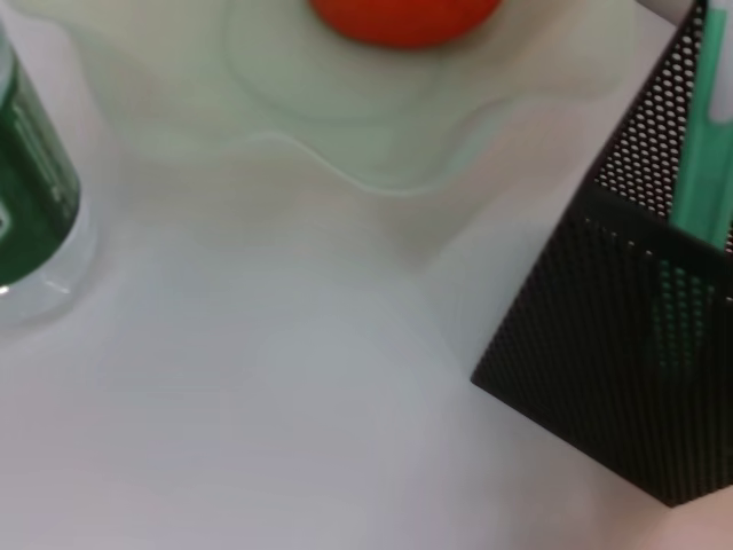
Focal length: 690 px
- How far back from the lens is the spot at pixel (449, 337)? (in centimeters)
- 22.7 centimeters
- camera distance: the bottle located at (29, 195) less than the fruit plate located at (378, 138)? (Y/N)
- Y
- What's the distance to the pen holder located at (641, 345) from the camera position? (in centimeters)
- 15.6 centimeters
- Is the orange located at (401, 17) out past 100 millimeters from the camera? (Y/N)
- Y
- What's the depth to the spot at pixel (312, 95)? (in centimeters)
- 26.7 centimeters
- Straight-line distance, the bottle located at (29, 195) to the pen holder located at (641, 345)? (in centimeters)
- 15.2 centimeters
